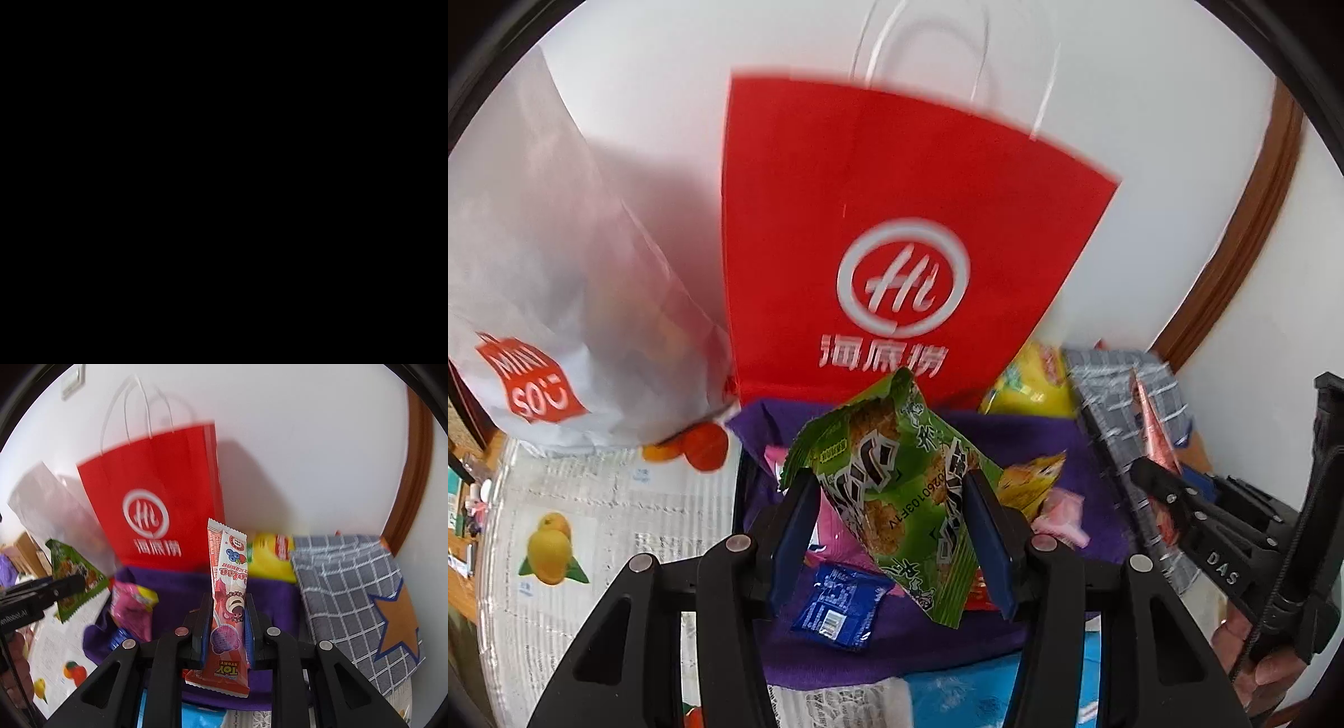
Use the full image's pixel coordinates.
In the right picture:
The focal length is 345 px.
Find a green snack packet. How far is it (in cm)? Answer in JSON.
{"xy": [896, 480], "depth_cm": 9.8}
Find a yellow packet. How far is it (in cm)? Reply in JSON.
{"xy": [1029, 480], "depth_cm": 25.5}
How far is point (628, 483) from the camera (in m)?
0.214
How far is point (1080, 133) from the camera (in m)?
0.221
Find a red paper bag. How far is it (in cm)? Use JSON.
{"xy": [890, 235], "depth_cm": 18.0}
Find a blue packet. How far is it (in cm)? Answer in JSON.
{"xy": [836, 607], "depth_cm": 18.5}
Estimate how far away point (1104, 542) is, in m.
0.253
